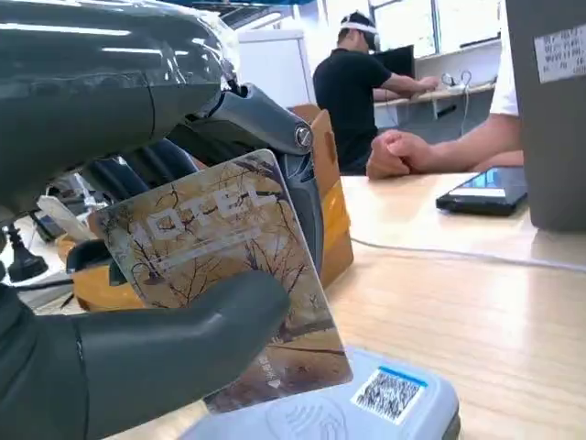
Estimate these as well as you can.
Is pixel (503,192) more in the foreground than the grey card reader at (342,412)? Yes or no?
no
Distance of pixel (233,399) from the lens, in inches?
5.7
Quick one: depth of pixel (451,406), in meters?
0.149
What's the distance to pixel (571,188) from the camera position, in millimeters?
294
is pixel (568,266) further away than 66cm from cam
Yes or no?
no
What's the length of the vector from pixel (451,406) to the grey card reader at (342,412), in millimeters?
41
